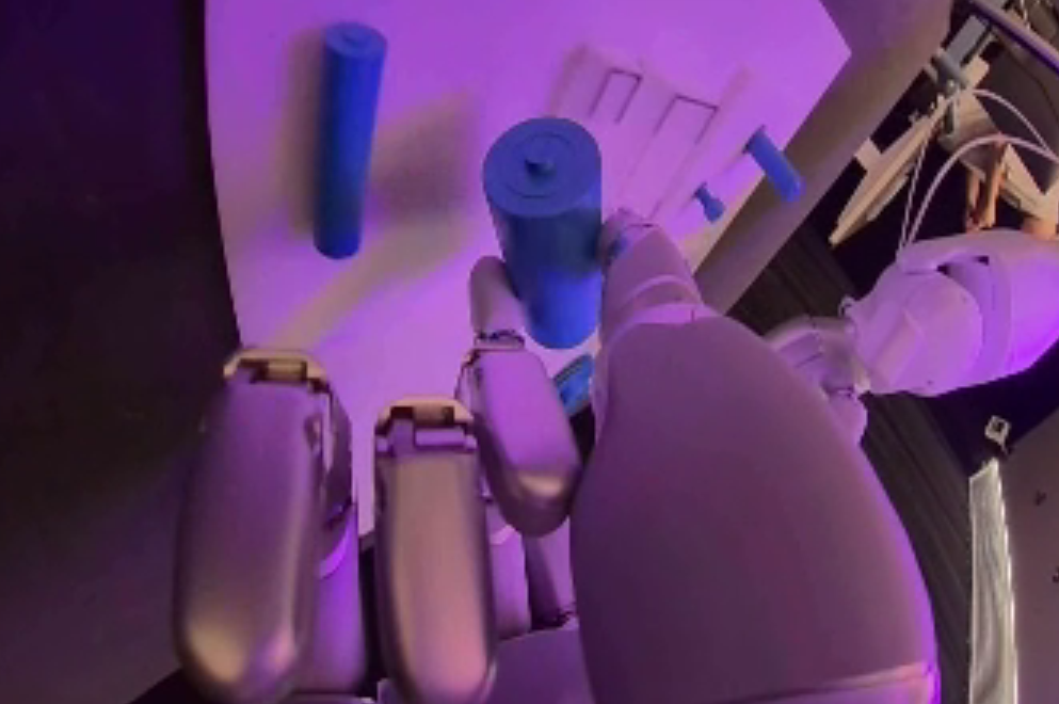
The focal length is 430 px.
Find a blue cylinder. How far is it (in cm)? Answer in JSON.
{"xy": [353, 56], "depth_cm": 6.9}
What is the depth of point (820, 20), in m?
0.20
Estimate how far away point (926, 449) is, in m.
2.04
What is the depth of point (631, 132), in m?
0.15
